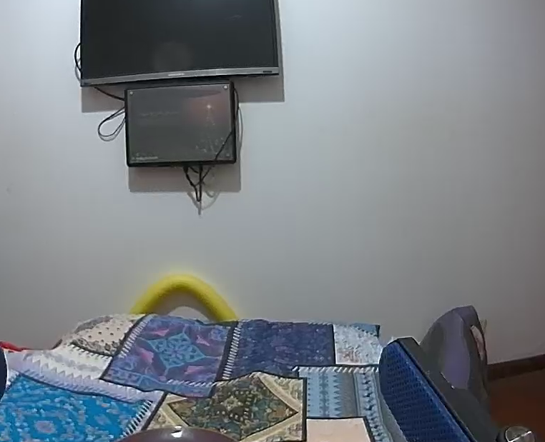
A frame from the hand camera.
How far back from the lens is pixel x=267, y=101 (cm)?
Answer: Its depth is about 156.9 centimeters.
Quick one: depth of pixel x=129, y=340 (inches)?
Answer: It's about 32.1 inches away.
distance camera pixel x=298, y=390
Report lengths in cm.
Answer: Roughly 71.1 centimeters.
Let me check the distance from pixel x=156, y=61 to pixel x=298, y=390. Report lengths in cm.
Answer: roughly 122.6 centimeters
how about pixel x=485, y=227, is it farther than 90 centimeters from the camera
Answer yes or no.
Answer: Yes.
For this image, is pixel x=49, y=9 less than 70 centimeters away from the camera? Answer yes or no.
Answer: No.
